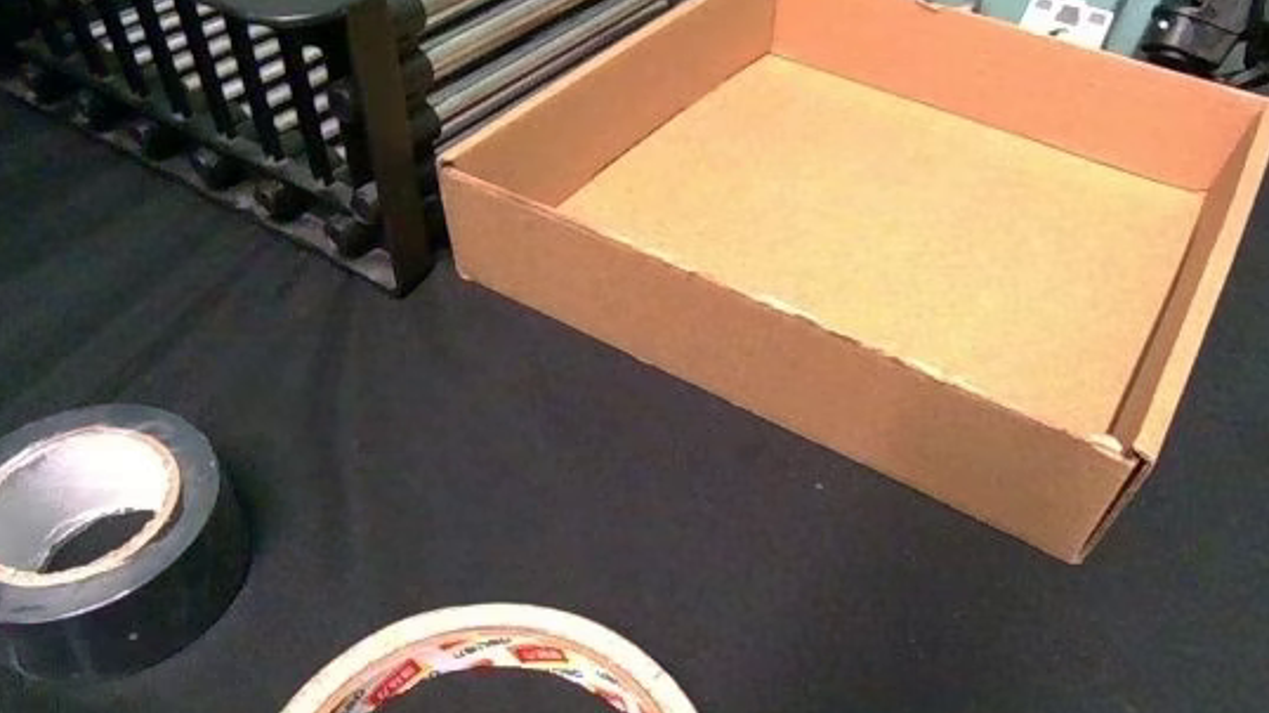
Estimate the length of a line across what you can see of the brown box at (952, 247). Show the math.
Actual size ≈ 20.2 cm
Endpoints: (542, 92), (1200, 341)
Size in pixels = √((1200 − 542)² + (341 − 92)²) = 704 px
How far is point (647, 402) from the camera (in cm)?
25.6
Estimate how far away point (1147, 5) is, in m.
0.410
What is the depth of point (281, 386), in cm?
25.5
